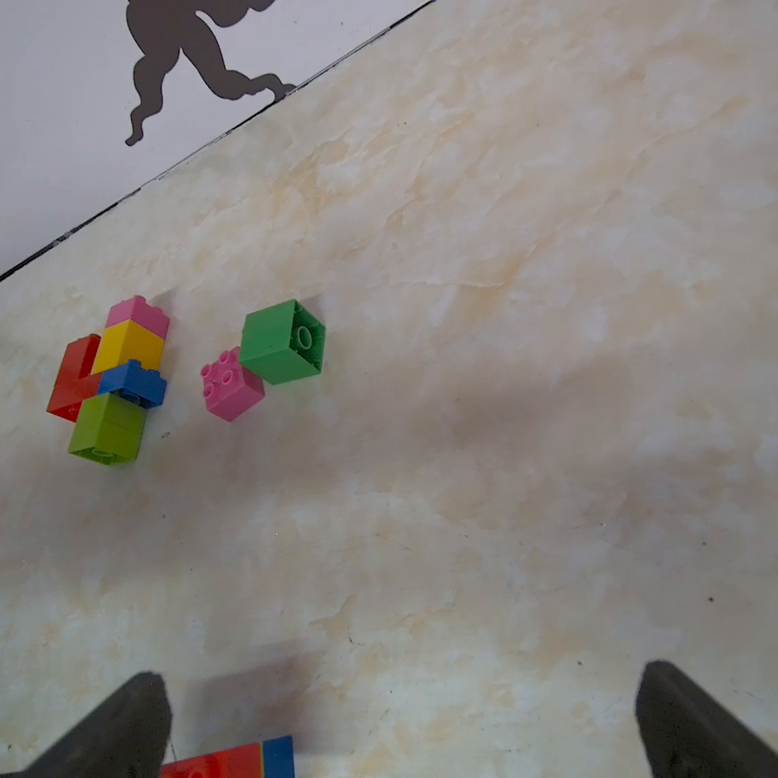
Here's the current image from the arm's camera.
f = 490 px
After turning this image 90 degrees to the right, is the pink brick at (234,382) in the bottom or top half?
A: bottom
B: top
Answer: B
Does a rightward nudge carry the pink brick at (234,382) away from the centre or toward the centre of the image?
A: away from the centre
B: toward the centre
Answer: B
